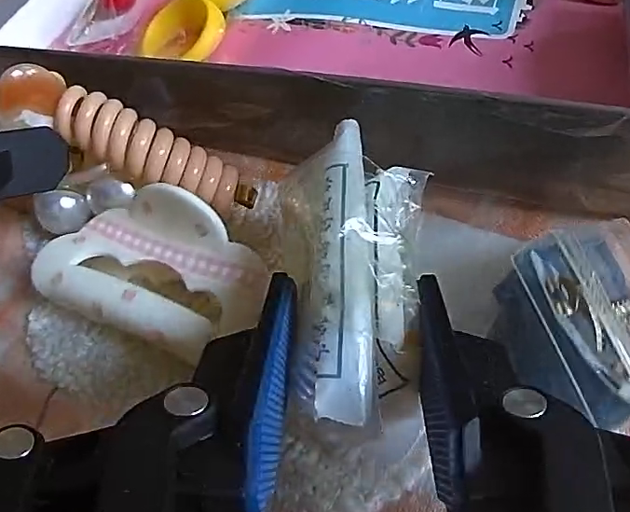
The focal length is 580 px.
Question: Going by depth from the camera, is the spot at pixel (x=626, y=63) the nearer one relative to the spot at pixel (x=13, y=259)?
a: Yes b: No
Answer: a

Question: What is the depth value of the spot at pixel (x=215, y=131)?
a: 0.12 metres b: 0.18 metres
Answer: b

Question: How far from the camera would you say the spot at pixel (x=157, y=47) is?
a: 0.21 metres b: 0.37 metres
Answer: a

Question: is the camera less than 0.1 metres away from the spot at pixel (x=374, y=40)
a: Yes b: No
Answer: b

